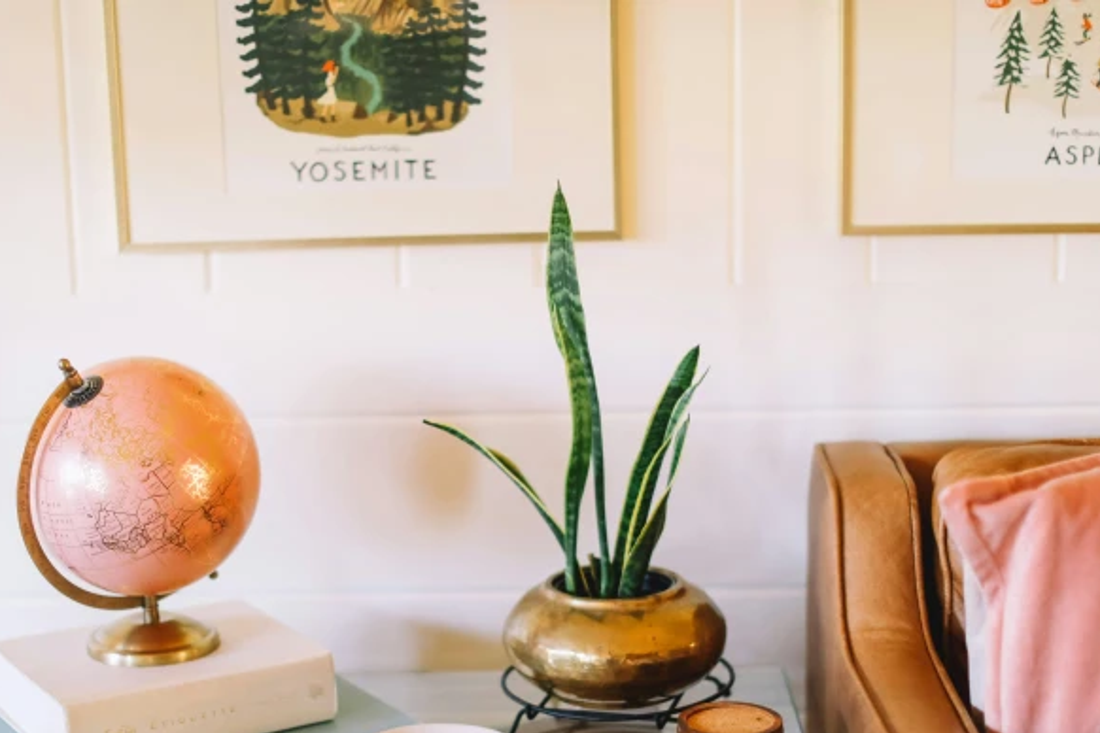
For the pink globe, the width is 0.19 metres.
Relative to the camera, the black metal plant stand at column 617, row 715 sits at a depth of 1.70 metres.
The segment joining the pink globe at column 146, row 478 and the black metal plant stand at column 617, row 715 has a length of 0.44 metres.
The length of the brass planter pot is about 0.18 metres.
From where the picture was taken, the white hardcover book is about 1.59 metres away.
